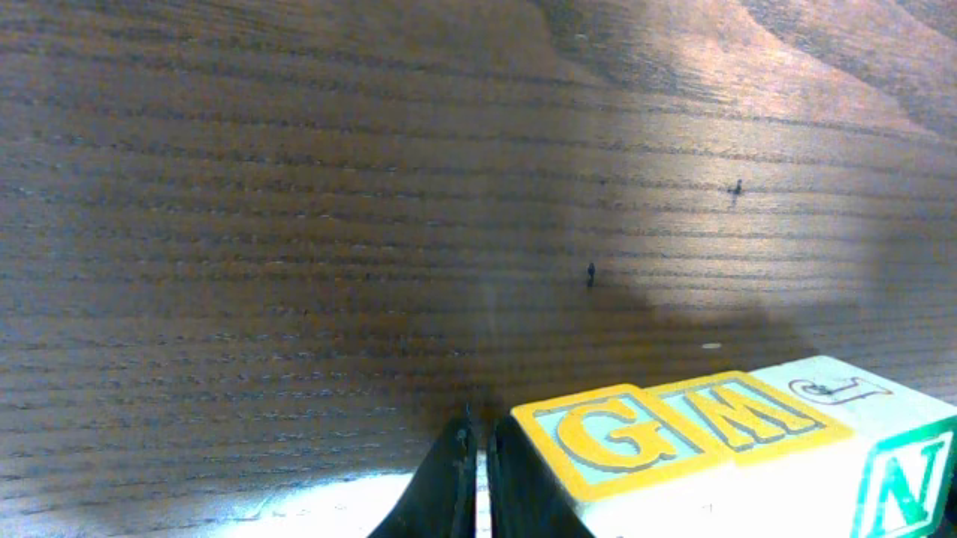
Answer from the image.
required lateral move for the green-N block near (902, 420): right
